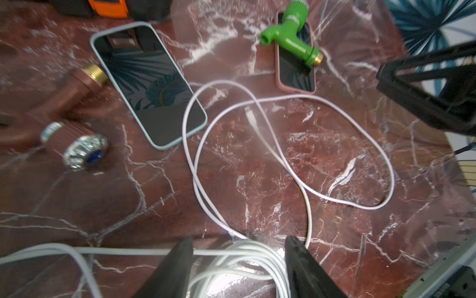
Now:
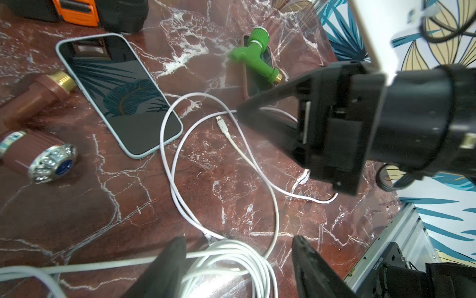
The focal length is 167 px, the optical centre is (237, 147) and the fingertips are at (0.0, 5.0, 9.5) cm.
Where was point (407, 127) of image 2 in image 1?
out of view
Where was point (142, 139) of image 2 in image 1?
[166, 130]
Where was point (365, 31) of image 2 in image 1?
out of view
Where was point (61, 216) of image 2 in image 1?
[95, 201]
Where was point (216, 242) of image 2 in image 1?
[238, 241]
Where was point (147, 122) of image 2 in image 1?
[170, 112]
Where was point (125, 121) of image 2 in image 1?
[150, 112]
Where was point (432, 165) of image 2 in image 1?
out of view
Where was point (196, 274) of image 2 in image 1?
[215, 272]
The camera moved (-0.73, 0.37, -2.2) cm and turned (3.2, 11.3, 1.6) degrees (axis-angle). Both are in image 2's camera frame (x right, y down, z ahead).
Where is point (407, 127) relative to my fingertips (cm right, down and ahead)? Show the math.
Match in image 1: out of view, so can't triangulate
Depth ≈ 9.2 cm
Right of the camera = (x - centre x) · depth / focal length = (407 - 237) · 9.2 / 167 = 9.4 cm
Down from the camera = (y - centre y) · depth / focal length = (127 - 147) · 9.2 / 167 = -1.1 cm
Offset = (right, down, depth) - fingertips = (9.4, -1.1, 9.2) - (0.0, 5.0, 9.5) = (9.4, -6.1, -0.3) cm
Between the fingers? no
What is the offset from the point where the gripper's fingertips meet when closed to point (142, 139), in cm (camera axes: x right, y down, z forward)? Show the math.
Match in image 1: (166, 130)
Lens distortion: small
With the camera's turn undone = (166, 130) rotated by (-3.2, -11.3, -1.6) degrees = (123, 141)
Disparity in x = 123 - 142 = -19 px
Pixels from centre = 123 - 237 = -114 px
Depth = (focal length · move right - pixels from centre · move ahead) / disparity = (167 · (-0.73) - (-114) · (-2.2)) / (-19) = (-121.91 - 250.8) / (-19) = -372.71 / (-19) = 19.6 cm
Right of the camera = (x - centre x) · depth / focal length = (142 - 237) · 19.6 / 167 = -11.1 cm
Down from the camera = (y - centre y) · depth / focal length = (139 - 147) · 19.6 / 167 = -0.9 cm
Offset = (right, down, depth) - fingertips = (-11.1, -0.9, 19.6) - (0.0, 5.0, 9.5) = (-11.1, -5.9, 10.1) cm
Between the fingers? no
